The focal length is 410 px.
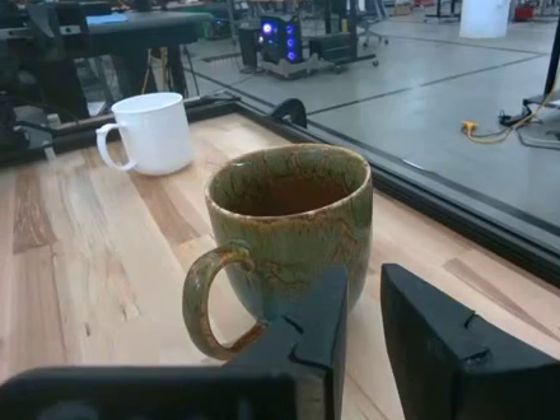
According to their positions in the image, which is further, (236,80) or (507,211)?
(236,80)

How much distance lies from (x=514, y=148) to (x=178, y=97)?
276.3cm

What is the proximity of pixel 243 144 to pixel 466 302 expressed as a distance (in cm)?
42.7

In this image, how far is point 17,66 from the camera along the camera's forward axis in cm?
61.3

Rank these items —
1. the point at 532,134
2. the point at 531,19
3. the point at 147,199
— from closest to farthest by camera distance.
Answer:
1. the point at 147,199
2. the point at 532,134
3. the point at 531,19

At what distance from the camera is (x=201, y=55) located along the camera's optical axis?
6.129 meters

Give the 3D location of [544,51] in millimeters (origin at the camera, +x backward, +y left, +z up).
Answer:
(-4932, -3393, 2040)

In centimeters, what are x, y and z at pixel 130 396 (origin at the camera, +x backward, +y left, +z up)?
(-3.7, 1.3, -1.6)

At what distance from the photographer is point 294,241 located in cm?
21.7

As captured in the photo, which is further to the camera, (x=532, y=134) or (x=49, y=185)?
(x=532, y=134)

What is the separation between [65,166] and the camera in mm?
628

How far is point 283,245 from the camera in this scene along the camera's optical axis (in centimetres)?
21.9

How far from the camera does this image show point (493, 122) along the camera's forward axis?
3133 millimetres

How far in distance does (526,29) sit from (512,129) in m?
3.912

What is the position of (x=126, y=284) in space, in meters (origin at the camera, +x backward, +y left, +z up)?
(-0.365, 0.129, -0.063)

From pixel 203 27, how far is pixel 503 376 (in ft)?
4.060

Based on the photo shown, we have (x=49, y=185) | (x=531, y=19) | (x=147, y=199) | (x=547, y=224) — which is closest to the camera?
(x=147, y=199)

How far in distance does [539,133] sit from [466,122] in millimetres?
544

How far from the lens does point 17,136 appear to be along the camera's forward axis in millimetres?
653

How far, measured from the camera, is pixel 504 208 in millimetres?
2058

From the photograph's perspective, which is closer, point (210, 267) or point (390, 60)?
point (210, 267)

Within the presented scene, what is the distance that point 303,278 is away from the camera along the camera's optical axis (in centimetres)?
23.0

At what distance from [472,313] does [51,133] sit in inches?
30.69
